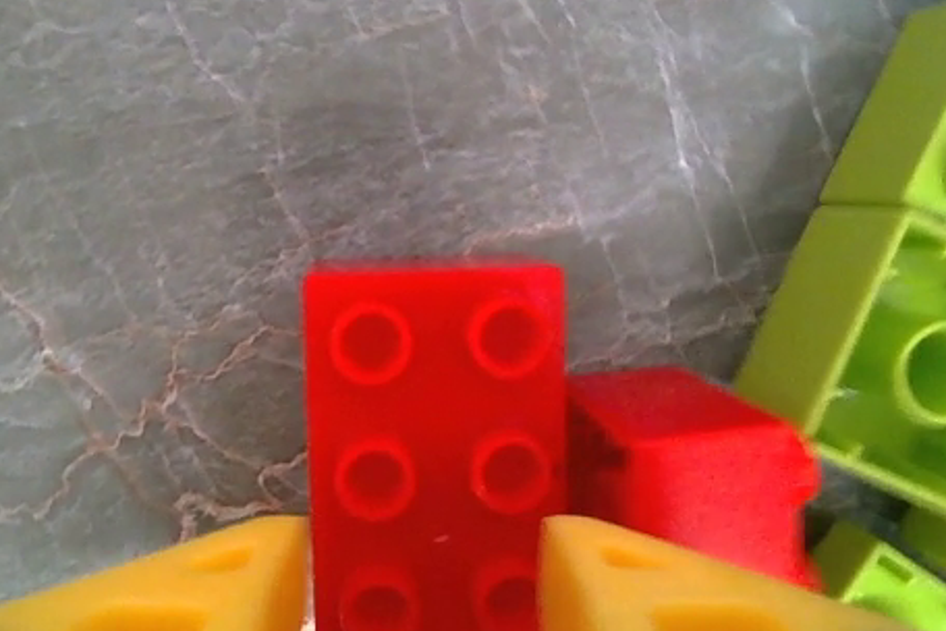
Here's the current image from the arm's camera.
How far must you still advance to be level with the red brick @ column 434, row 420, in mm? 9
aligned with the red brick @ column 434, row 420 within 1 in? Yes.
